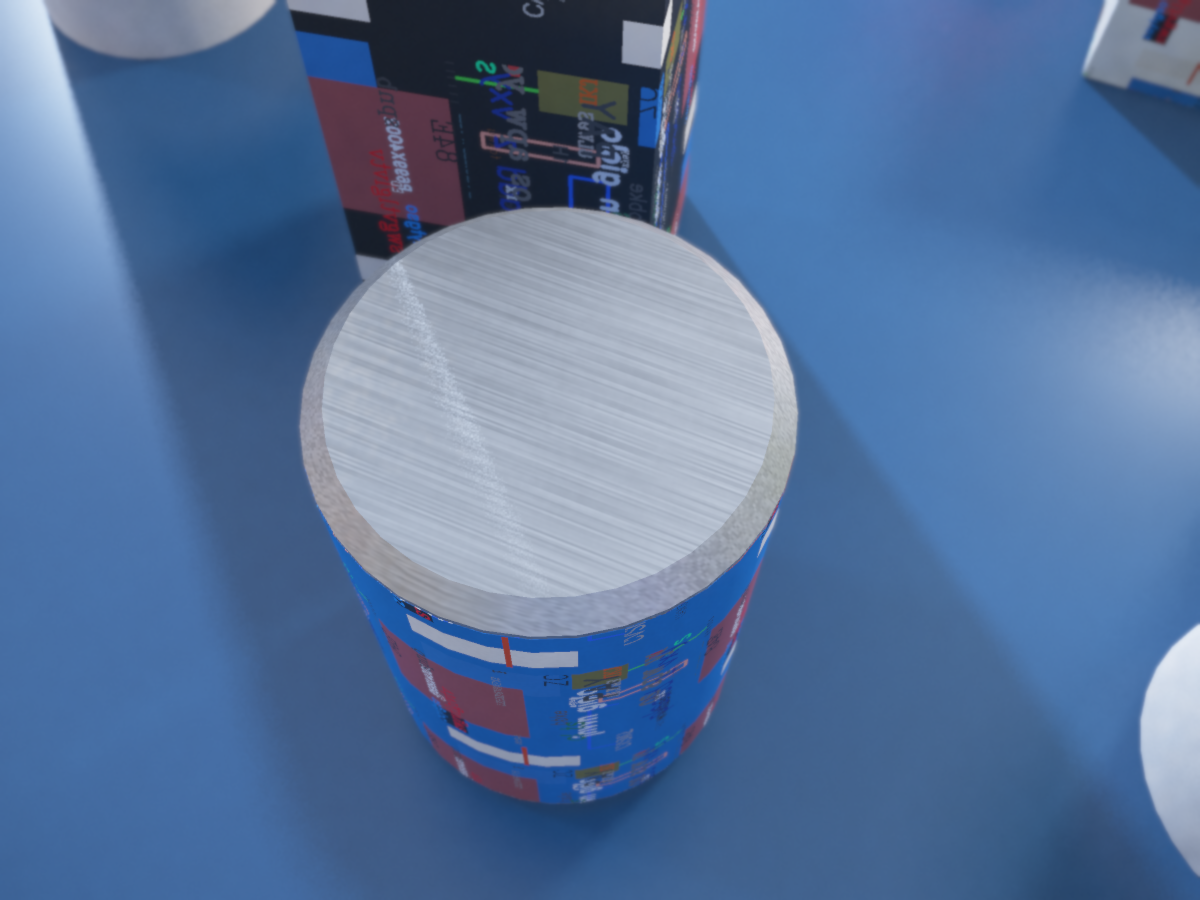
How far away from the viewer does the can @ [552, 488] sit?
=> 6.7 in.
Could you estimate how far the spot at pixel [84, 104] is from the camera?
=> 13.8 in.
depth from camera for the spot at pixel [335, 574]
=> 11.1 in.
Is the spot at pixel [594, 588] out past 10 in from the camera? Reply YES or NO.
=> NO.
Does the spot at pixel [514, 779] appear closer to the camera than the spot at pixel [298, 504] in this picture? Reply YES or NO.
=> YES.
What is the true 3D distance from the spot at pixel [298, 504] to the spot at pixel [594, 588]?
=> 5.8 in.
